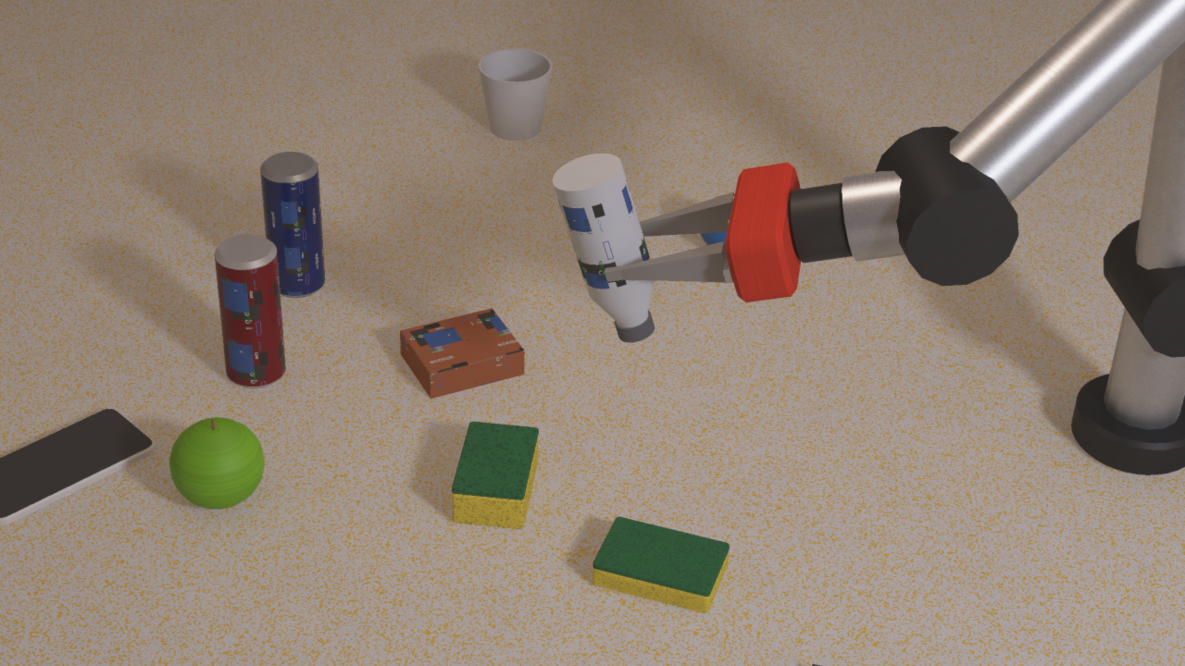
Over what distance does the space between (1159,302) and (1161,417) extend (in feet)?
0.45

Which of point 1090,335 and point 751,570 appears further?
point 1090,335

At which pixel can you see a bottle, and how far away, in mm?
(606, 239), 1471 mm

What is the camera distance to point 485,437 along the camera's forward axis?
1.62 meters

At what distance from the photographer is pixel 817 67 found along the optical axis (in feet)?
7.42

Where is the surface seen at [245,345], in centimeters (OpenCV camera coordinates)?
(-30.2, 1.1, 169.5)

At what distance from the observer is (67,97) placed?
2.15 metres

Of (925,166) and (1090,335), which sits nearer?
(925,166)

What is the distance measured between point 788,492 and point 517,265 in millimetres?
413

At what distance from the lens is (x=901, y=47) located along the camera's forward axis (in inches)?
90.94

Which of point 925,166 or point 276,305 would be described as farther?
point 276,305

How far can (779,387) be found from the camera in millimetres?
1752

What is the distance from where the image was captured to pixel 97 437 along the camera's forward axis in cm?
165.1

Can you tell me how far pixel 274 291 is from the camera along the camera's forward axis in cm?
168.0

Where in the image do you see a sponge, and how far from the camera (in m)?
[661,564], 1.517 m

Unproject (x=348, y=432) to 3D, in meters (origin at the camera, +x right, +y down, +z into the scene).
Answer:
(-0.211, 0.086, 1.680)

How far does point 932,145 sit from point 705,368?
412 millimetres

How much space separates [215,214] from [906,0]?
3.092 feet

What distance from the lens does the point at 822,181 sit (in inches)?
80.70
